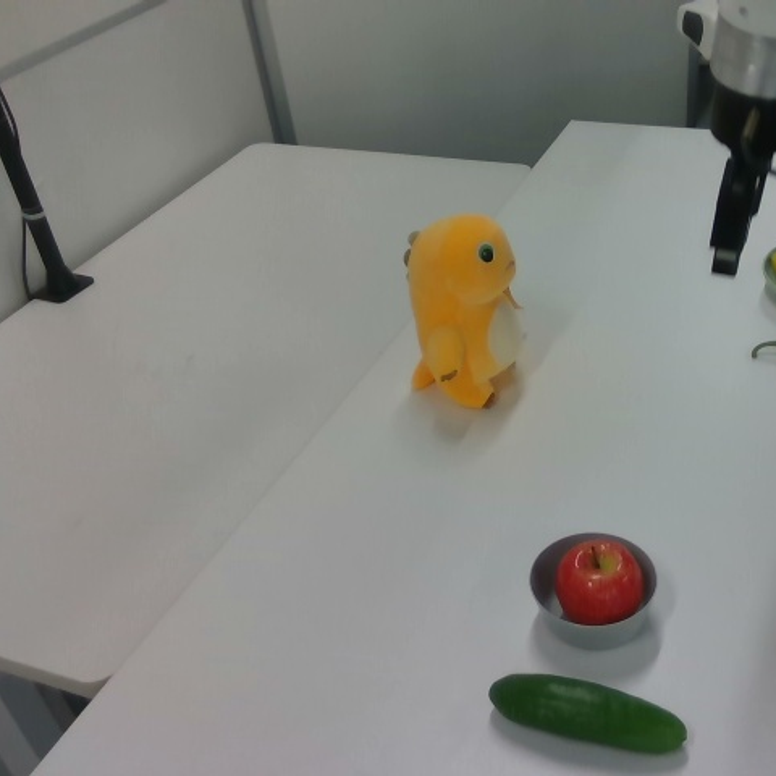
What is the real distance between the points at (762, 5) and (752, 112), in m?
0.091
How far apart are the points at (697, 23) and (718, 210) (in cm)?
14.6
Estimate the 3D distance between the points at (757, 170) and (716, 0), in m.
0.135
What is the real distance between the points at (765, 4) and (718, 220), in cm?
17.0
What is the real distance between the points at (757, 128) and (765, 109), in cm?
1.7
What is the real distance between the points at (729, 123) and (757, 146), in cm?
2.8
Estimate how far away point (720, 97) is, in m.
0.767
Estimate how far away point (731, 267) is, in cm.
84.8
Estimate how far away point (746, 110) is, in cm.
75.3
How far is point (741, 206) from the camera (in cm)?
77.6
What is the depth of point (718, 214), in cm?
78.8
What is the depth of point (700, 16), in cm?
76.2
